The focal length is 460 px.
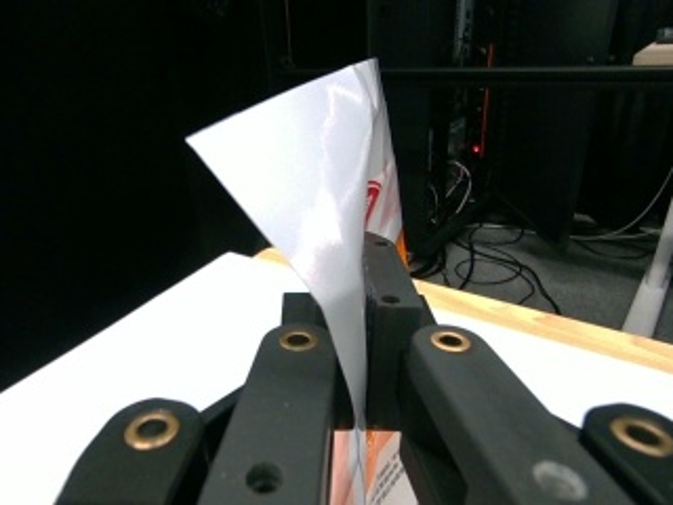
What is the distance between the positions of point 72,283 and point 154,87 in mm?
509

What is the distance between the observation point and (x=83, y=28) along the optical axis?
0.923 meters

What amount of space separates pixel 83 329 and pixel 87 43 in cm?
63.7

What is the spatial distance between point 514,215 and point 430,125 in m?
0.586

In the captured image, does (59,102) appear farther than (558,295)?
No

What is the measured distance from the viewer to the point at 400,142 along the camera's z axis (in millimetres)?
1452

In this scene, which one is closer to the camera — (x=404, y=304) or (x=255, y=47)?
(x=404, y=304)

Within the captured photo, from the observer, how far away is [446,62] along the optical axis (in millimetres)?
1768

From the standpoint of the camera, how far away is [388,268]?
0.309ft

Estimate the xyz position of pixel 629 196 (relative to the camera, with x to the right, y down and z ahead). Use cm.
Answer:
(105.0, -20.0, 169.9)

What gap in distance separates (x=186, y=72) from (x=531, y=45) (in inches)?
42.49

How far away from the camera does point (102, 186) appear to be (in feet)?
3.346

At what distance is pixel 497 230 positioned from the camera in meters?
1.928

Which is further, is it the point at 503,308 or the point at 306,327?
the point at 503,308

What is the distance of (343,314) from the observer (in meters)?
0.074

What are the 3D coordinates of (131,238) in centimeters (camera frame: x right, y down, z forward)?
(-51.3, -3.4, 111.1)

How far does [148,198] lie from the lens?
1.135m
